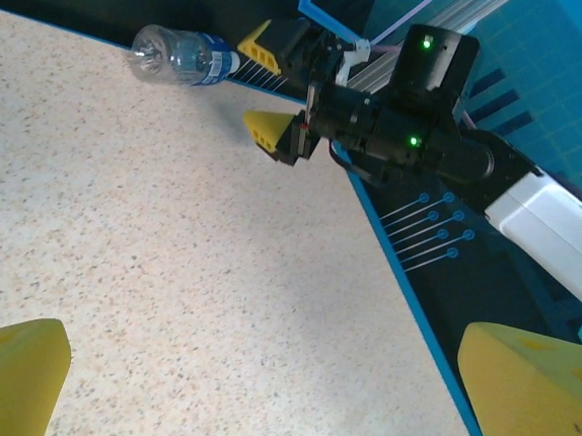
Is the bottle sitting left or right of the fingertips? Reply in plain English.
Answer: I'm going with left.
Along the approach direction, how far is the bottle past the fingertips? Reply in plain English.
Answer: It's 15.7 in.
